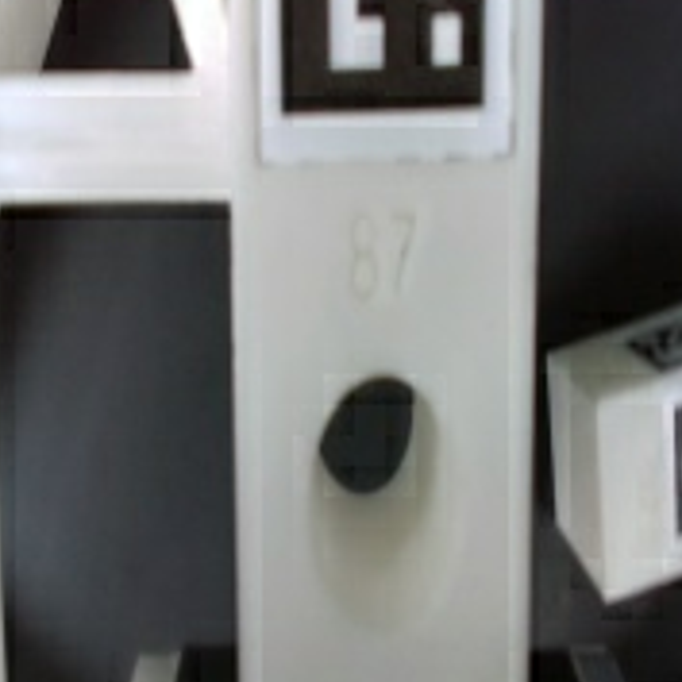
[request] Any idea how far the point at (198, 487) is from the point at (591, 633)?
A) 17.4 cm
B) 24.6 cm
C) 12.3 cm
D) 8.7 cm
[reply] C
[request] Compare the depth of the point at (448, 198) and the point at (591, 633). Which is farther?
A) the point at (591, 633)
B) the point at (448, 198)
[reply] A
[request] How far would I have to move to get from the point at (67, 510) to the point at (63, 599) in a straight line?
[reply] 1.5 cm
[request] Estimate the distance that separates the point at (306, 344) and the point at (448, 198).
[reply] 1.8 cm
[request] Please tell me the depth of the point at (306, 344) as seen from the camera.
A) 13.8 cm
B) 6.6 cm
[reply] B
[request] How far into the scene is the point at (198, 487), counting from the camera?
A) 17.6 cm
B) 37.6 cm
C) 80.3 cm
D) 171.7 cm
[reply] A
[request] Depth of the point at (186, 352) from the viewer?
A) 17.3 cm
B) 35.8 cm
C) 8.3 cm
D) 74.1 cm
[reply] A
